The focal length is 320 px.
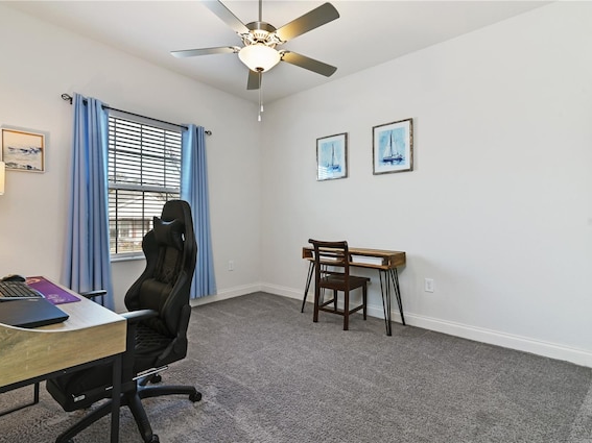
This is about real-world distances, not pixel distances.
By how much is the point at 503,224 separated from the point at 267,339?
2.30 metres

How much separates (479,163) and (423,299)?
1406 mm

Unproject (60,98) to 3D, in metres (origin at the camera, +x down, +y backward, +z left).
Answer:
(-1.13, -2.88, 2.16)

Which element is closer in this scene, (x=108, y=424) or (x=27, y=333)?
(x=27, y=333)

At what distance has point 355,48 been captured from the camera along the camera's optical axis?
126 inches

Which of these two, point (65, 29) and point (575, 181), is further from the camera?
point (65, 29)

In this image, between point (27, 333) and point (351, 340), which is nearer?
point (27, 333)

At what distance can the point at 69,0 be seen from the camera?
251 cm

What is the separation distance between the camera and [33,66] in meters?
2.74

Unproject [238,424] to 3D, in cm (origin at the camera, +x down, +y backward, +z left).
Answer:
(108, -169, 31)

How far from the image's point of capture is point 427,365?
7.87 ft

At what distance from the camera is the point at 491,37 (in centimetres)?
282

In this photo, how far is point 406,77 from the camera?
333cm

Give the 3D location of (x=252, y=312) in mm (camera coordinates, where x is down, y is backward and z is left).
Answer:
(1055, -3690, 511)

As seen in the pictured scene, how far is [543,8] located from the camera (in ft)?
8.45

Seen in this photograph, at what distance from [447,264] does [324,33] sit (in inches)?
96.4

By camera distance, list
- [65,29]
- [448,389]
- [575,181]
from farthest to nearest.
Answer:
[65,29]
[575,181]
[448,389]

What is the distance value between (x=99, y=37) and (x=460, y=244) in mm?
3960

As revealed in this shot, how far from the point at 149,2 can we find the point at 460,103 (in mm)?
2815

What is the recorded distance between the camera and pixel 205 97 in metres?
4.08

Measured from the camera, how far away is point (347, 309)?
3137mm

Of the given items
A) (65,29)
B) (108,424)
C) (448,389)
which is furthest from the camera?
(65,29)

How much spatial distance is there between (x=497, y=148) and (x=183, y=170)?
329cm
